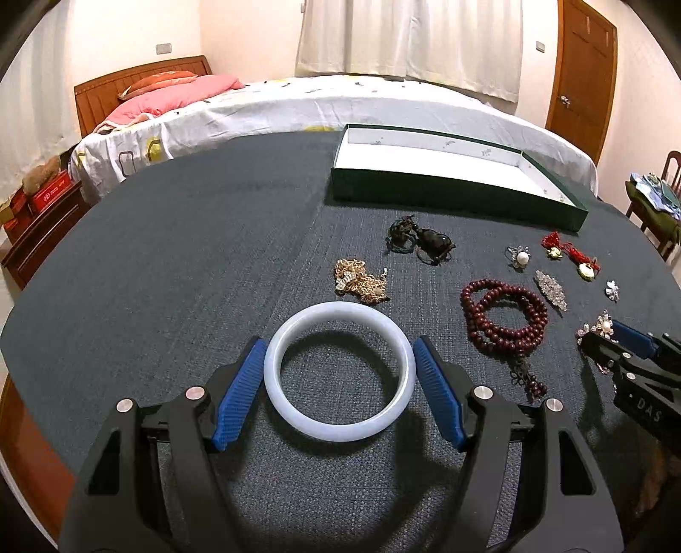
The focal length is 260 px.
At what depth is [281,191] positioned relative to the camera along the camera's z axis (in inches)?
10.86

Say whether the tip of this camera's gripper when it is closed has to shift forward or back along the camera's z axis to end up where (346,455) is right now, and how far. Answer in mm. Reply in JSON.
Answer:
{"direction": "back", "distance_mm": 28}

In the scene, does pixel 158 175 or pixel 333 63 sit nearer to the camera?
pixel 158 175

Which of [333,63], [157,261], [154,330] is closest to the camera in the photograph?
[154,330]

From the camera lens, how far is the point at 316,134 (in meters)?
0.456

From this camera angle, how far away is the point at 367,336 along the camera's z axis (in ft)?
0.493

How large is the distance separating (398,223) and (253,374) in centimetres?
16.3

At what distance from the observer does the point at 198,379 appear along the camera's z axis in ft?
0.415

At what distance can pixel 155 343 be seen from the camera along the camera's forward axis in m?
0.140

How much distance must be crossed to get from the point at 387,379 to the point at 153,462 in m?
0.116

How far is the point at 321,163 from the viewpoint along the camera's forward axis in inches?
13.06

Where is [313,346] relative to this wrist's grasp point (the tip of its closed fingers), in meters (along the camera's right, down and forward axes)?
(-0.015, 0.006, 0.015)

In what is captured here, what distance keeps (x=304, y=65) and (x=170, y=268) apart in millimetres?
2006

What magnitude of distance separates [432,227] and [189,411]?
0.746ft

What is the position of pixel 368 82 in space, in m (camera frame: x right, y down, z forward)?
(0.140, -0.966, 1.054)

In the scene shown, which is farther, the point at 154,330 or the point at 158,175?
the point at 158,175

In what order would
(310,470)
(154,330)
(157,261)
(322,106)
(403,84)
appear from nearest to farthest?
(310,470), (154,330), (157,261), (322,106), (403,84)

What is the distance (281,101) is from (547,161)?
0.724 meters

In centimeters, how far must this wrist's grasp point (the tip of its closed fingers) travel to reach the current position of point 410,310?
5.6

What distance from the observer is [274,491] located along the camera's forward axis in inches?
3.43

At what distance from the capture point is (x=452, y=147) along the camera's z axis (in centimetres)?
38.3

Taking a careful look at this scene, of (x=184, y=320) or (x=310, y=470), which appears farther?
(x=184, y=320)

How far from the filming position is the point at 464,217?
243 mm

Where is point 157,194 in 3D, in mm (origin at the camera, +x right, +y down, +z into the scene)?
(-267, -117, 300)

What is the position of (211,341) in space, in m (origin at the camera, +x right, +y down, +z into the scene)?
(-0.080, 0.041, 0.145)

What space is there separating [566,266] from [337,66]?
1982 millimetres

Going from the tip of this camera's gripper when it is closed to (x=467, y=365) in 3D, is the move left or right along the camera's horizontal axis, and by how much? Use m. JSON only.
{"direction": "right", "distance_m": 0.074}
